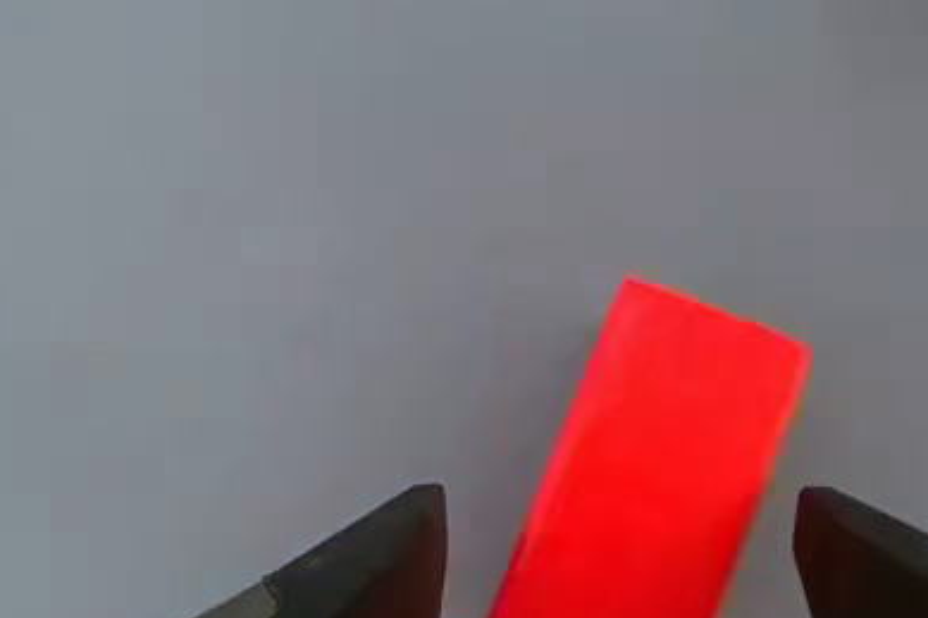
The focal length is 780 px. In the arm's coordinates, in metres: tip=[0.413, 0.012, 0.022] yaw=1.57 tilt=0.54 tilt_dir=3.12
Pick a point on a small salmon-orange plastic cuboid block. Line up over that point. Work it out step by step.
Small salmon-orange plastic cuboid block: pixel (681, 411)
Going straight down, the gripper lands at: (624, 531)
Offset right in the image ≈ 0.008 m
Offset up in the image ≈ 0.017 m
Image right, in the arm's axes = (cos(yaw), sin(yaw)) = (cos(1.57), sin(1.57)) = (0.001, 1.000)
Image up, in the arm's axes = (-sin(yaw), cos(yaw)) = (-1.000, 0.001)
Move = offset right · image right + offset up · image up = 0.008 · (0.001, 1.000) + 0.017 · (-1.000, 0.001) = (-0.017, 0.008) m
Target = tip + move = (0.413, 0.012) + (-0.017, 0.008) = (0.396, 0.020) m
Distance to move = √((-0.017)² + 0.008²) = 0.019 m
Lined up before the move (within 0.02 m)? 0.019 < 0.02, so yes
